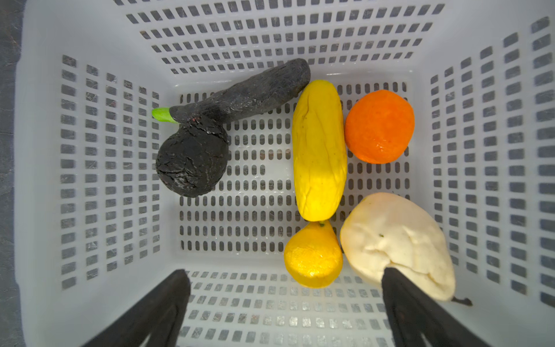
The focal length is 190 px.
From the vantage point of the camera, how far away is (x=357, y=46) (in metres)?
0.17

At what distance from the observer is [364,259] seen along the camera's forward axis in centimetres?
15.1

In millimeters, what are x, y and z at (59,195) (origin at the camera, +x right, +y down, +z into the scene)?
(-166, 17, 146)

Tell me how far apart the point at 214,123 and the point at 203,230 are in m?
0.12

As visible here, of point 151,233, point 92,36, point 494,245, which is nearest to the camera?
point 494,245

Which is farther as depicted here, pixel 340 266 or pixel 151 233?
pixel 151 233

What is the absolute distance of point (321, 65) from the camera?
196 mm

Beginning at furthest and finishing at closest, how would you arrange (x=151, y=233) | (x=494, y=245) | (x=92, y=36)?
(x=151, y=233) → (x=92, y=36) → (x=494, y=245)

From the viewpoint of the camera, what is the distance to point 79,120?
0.16 m

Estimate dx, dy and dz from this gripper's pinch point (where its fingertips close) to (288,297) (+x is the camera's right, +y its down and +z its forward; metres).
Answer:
(0.009, 0.067, 0.100)

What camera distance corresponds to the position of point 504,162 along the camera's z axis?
131 mm

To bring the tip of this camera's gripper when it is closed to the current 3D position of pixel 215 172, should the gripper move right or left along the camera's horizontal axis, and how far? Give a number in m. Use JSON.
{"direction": "left", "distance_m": 0.061}

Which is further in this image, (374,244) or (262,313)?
(262,313)

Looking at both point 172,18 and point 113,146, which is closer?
point 172,18

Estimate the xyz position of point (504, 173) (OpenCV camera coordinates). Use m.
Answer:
(0.151, 0.002, 0.131)

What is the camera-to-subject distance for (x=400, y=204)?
0.15 metres

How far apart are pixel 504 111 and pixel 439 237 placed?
90mm

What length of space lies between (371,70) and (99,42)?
0.25 metres

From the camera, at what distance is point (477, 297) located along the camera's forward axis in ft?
0.48

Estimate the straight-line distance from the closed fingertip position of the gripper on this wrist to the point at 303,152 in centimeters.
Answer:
10.1

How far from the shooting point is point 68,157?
0.15 metres

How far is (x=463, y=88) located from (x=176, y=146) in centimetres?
24.1

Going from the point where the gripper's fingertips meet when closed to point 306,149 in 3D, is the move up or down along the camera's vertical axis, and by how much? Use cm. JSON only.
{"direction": "up", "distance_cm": 6.8}

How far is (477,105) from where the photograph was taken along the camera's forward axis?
146 mm

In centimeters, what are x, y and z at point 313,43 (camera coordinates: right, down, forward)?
(2.8, -10.4, 17.0)

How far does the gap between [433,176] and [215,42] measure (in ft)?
0.76

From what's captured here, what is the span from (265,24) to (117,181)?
0.611ft
